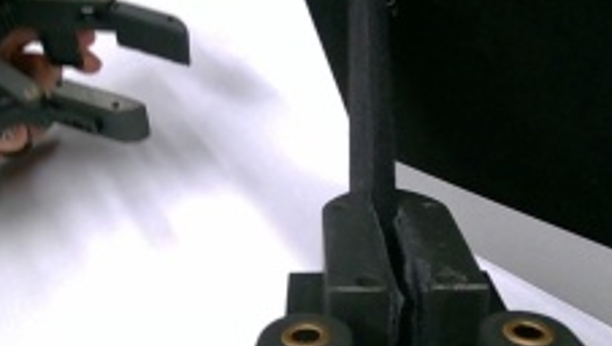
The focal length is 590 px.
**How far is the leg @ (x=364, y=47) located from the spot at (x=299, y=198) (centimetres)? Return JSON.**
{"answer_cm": 16.3}

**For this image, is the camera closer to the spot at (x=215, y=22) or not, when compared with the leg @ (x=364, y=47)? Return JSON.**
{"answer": false}

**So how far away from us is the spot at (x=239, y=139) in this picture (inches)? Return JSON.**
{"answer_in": 12.3}

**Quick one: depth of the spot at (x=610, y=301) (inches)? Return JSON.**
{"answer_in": 7.3}

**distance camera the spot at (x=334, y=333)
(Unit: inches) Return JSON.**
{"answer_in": 2.8}

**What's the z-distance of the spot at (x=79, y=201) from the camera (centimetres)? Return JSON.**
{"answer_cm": 32.9}

